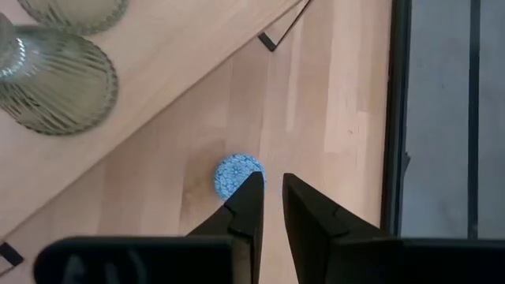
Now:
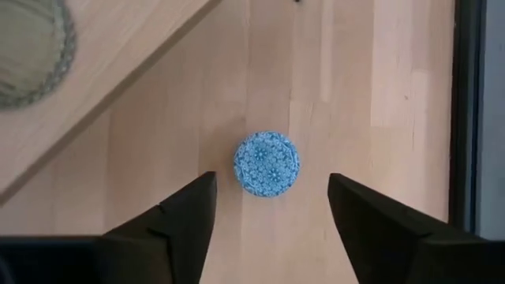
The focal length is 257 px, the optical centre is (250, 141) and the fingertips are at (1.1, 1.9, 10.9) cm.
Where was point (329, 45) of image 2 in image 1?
[294, 87]
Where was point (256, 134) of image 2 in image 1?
[233, 156]
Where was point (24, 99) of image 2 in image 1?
[79, 130]
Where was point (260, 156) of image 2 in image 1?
[236, 173]
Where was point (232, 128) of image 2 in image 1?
[214, 149]
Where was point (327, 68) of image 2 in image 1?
[291, 105]
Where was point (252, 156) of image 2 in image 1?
[229, 173]
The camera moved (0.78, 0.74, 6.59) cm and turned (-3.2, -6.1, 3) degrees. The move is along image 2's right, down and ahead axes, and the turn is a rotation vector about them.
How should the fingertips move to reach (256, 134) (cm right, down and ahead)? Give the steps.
Same point in image 1: (233, 156)
Lens distortion: small
Without the rotation = (233, 156) rotated by (3.2, 6.1, -3) degrees = (261, 142)
Disparity in y = 142 − 134 = 8 px, too small to triangulate
Depth ≈ 23.8 cm
Right of the camera = (x − centre x) × depth ÷ focal length = (256 − 250) × 23.8 ÷ 257 = 0.6 cm
Down from the camera = (y − centre y) × depth ÷ focal length = (134 − 141) × 23.8 ÷ 257 = -0.6 cm
Offset = (right, down, depth) − fingertips = (0.6, -0.6, 23.8) − (1.1, 1.9, 10.9) = (-0.5, -2.5, 12.9) cm
Would the fingertips close on that exact spot? no
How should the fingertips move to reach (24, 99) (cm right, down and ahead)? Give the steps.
Same point in image 1: (79, 130)
Lens distortion: small
Without the rotation = (79, 130) rotated by (3.2, 6.1, -3) degrees = (115, 124)
Disparity in x = 115 − 24 = 91 px
Pixels from centre = 115 − 250 = -135 px
Depth = (focal length × move right − pixels from centre × move ahead) ÷ disparity = (257 × 0.78 − (-135) × 6.59) ÷ 91 = (200.46 − (-889.65)) ÷ 91 = 1090.11 ÷ 91 = 12.0 cm
Right of the camera ≈ -10.7 cm
Down from the camera ≈ -2.0 cm
Offset = (right, down, depth) − fingertips = (-10.7, -2.0, 12.0) − (1.1, 1.9, 10.9) = (-11.8, -3.9, 1.1) cm
Would the fingertips close on that exact spot? no
